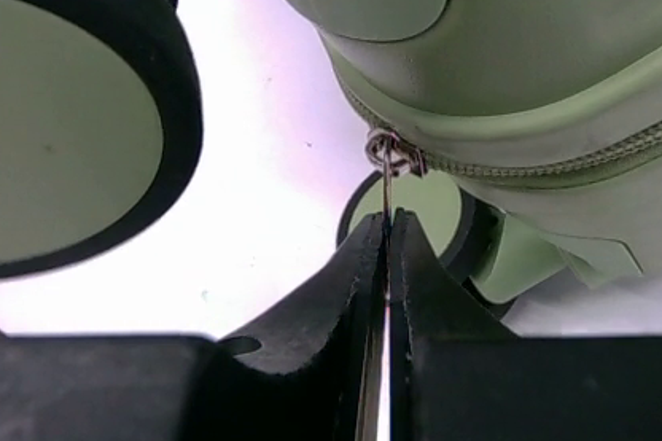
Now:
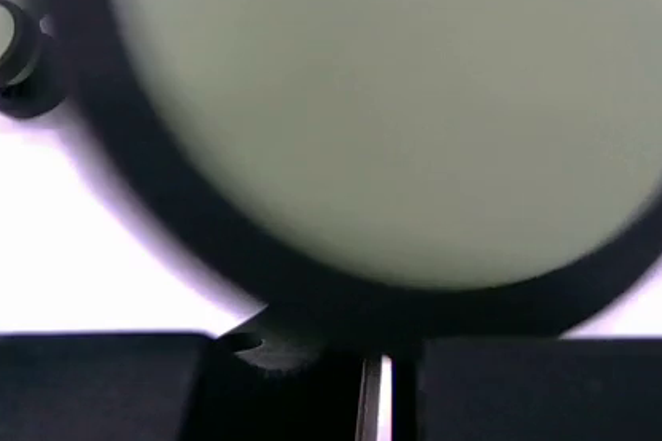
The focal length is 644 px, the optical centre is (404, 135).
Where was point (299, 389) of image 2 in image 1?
on the gripper
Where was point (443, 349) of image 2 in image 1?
on the gripper
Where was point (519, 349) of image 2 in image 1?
on the gripper
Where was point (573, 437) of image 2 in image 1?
on the gripper
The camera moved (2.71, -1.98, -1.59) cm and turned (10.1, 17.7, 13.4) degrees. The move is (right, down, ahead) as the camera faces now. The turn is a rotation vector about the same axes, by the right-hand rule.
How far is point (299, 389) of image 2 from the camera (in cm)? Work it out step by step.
In image 1: it moves with the camera, so can't triangulate
Depth ~ 5.4 cm
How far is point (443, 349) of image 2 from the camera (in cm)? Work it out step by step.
In image 1: it moves with the camera, so can't triangulate
Depth ~ 3.6 cm
